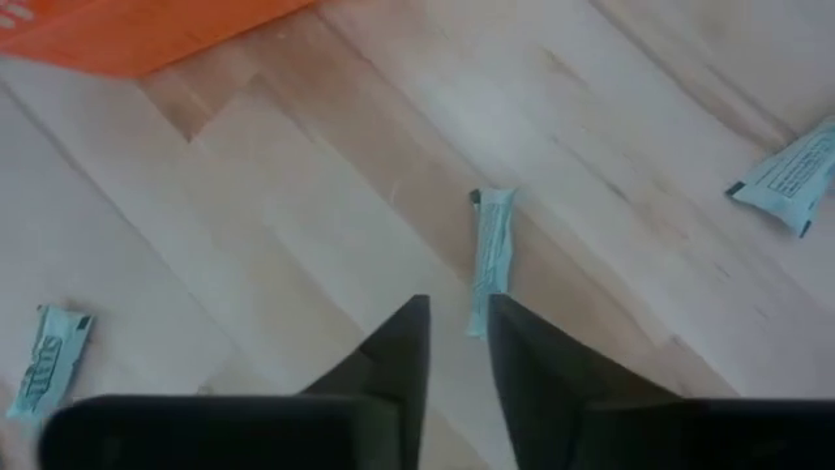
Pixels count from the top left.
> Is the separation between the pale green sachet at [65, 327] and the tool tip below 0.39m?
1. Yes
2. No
1. Yes
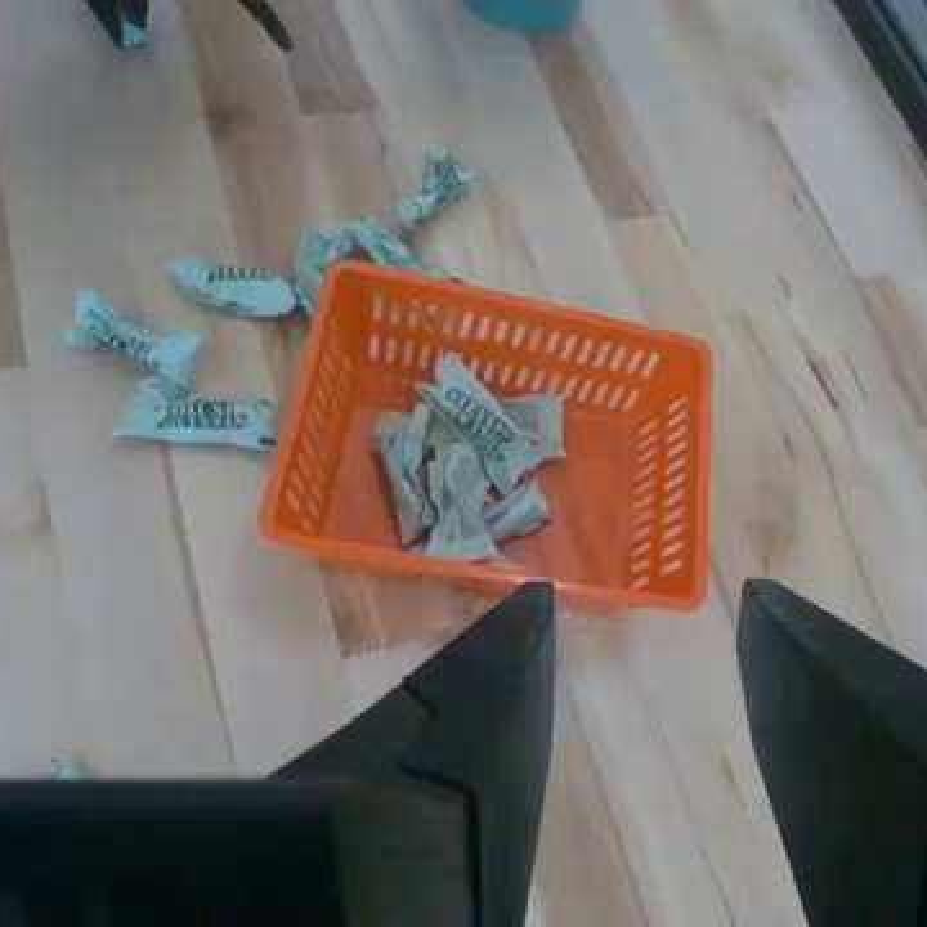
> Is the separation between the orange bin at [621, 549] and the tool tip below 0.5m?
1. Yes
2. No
1. Yes
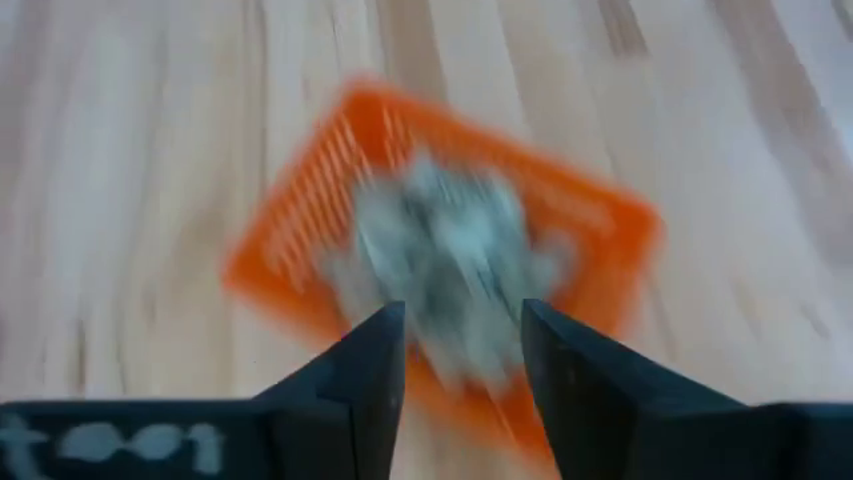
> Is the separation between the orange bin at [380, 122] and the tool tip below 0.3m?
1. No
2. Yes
2. Yes
